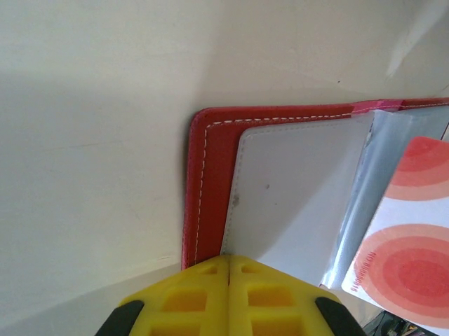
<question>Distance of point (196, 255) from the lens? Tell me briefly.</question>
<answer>Approximately 8.2 cm.</answer>
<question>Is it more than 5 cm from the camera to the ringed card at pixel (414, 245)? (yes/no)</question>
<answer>Yes.</answer>
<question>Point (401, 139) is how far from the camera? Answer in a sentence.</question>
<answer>The depth is 11.0 cm.</answer>
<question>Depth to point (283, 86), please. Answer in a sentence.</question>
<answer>Its depth is about 7.8 cm.</answer>
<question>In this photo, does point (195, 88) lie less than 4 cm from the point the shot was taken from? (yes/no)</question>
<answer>No.</answer>
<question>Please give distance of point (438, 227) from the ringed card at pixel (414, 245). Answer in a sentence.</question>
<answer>The distance is about 1.2 cm.</answer>
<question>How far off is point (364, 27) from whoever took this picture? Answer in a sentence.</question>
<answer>It's about 8.8 cm away.</answer>
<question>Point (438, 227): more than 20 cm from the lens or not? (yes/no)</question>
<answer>No.</answer>
